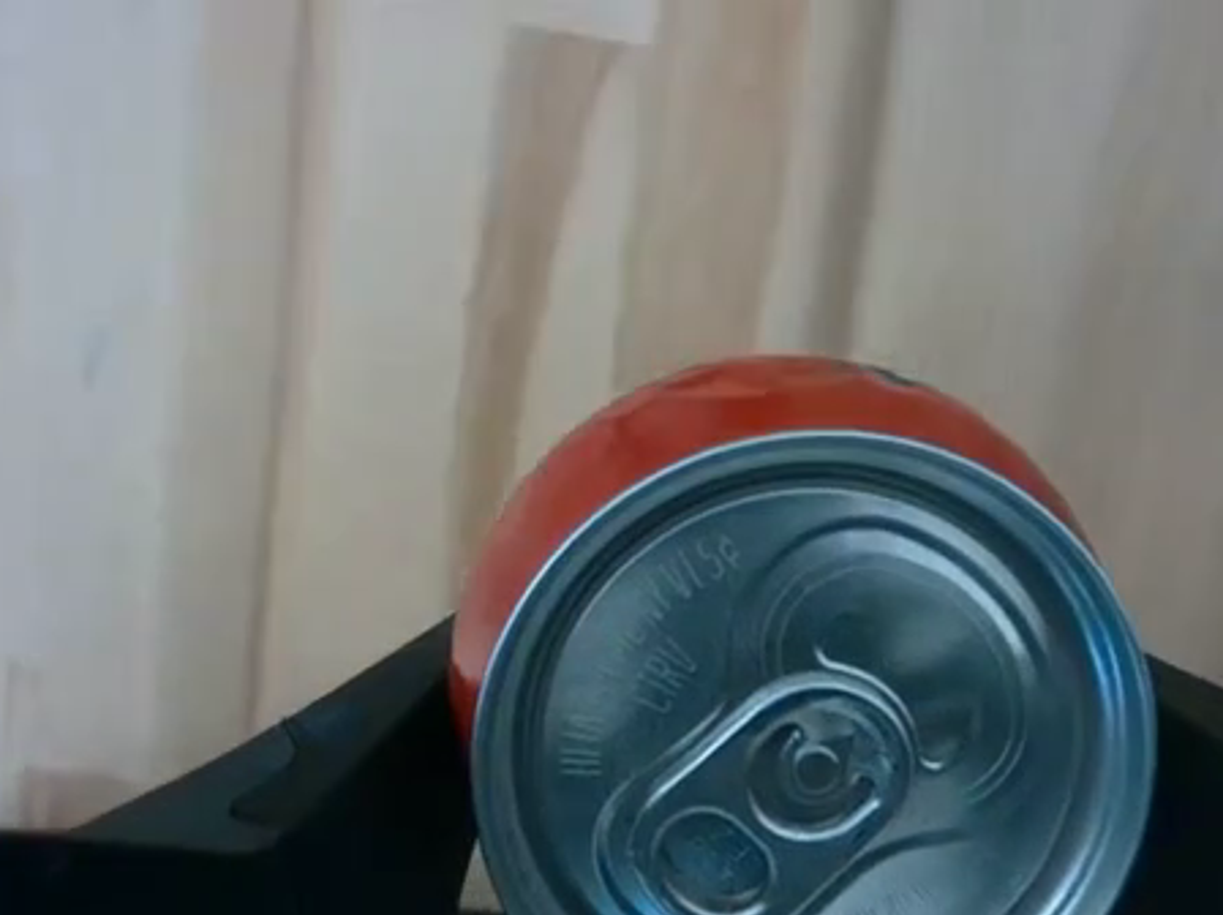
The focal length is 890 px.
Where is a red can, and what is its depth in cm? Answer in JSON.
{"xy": [802, 693], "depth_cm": 7.6}
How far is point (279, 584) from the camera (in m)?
0.275
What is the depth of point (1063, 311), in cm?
22.7
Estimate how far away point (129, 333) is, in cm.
26.0
